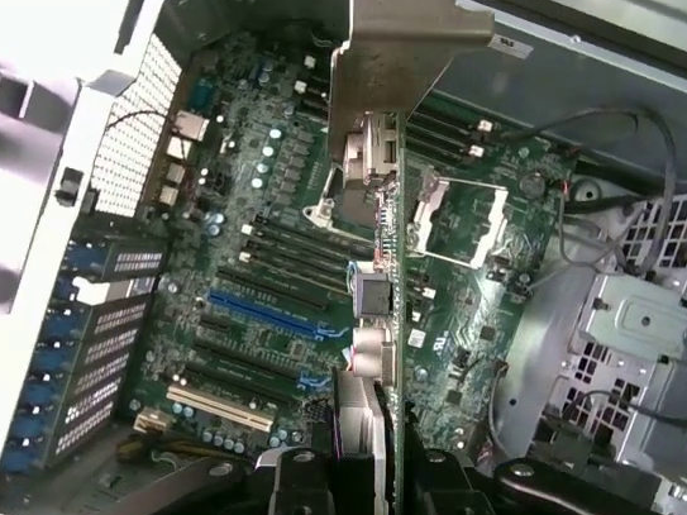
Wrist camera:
**dist point (71, 400) to point (206, 335)? Give it in m.**
The Euclidean distance from point (71, 400) to point (206, 335) measures 0.116 metres.

**Camera-wise, point (47, 296) or point (270, 415), which is closer?**
Of point (47, 296) and point (270, 415), the lower depth value goes to point (47, 296).

**Estimate depth: point (134, 304). Give it in m.**
From the viewpoint of this photo, point (134, 304) is 0.356 metres away.

**the depth at point (663, 439)? Give it in m.**
The depth of point (663, 439) is 0.332 metres.

**Calculate the distance from point (663, 439) to point (270, 415). Give it in m.**
In the real scene, point (663, 439) and point (270, 415) are separated by 0.281 metres, point to point.

**Which would the camera see as farther away: point (206, 335) or point (71, 400)?**
Measured from the camera, the farther of point (206, 335) and point (71, 400) is point (206, 335).

**What's the length of the vector from point (47, 296) to point (656, 46)? Give it in m.**
Point (47, 296) and point (656, 46) are 0.328 metres apart.

**Give me the depth of point (656, 46). Give it in m.**
Relative to the camera, point (656, 46) sits at a depth of 0.253 metres.

